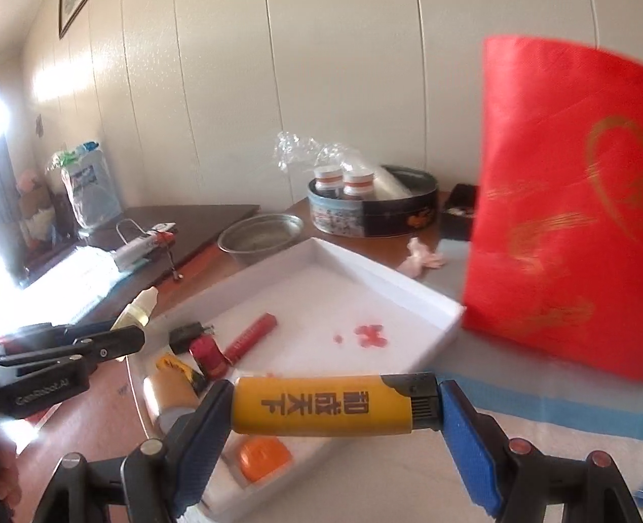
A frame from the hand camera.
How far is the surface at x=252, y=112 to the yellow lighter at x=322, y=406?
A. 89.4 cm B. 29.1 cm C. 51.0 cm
A. 89.4 cm

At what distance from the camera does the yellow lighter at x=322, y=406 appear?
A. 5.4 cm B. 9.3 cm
B. 9.3 cm

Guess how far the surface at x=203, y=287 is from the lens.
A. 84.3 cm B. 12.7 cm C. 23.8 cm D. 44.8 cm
D. 44.8 cm

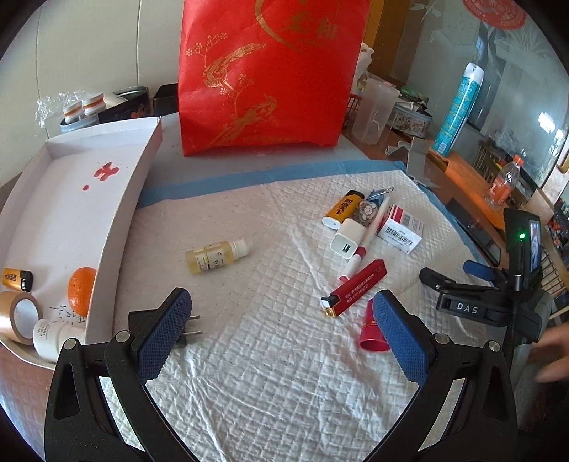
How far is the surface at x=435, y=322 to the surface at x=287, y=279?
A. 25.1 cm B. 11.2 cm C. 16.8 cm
C. 16.8 cm

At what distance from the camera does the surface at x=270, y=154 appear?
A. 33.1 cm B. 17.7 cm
A. 33.1 cm

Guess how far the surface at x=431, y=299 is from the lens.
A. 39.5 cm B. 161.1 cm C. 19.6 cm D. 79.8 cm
C. 19.6 cm

